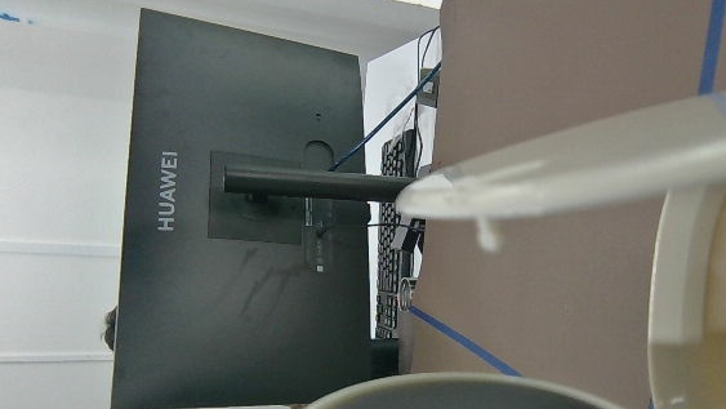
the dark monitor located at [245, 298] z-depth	76.4 centimetres
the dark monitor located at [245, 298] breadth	30.8 centimetres
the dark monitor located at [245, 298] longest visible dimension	52.7 centimetres
